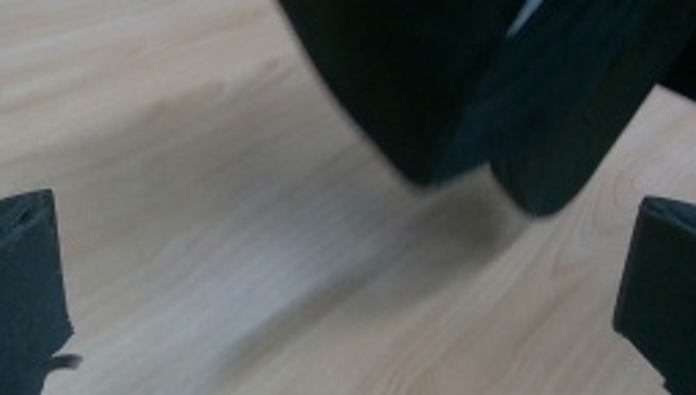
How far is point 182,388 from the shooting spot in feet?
0.713

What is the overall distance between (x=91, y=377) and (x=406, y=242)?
15.7 centimetres

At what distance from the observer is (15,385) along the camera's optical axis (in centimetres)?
7.3

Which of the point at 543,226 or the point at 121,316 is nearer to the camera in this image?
the point at 121,316

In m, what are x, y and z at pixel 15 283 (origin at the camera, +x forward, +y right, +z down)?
(0.072, -0.043, 0.011)

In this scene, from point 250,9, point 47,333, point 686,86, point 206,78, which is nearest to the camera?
point 47,333

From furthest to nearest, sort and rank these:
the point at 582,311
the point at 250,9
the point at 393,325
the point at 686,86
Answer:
the point at 686,86, the point at 250,9, the point at 582,311, the point at 393,325

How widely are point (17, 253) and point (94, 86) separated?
0.307 meters

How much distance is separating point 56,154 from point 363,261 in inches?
6.64

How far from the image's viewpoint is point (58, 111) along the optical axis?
1.067 feet

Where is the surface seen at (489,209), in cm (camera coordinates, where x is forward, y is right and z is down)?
(32.8, 7.4, 0.7)

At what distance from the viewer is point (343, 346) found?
0.803ft

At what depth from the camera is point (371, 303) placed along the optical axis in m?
0.265

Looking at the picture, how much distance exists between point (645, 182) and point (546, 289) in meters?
0.128

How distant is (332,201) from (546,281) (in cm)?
11.0

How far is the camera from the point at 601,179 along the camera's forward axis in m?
0.369

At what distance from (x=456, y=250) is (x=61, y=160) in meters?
0.207

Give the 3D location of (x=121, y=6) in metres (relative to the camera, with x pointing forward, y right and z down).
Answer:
(0.431, -0.170, -0.143)

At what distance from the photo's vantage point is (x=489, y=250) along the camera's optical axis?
0.304 metres

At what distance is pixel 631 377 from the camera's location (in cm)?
26.2

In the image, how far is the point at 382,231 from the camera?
0.988ft

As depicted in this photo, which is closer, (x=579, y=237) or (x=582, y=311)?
(x=582, y=311)

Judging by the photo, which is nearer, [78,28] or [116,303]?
[116,303]
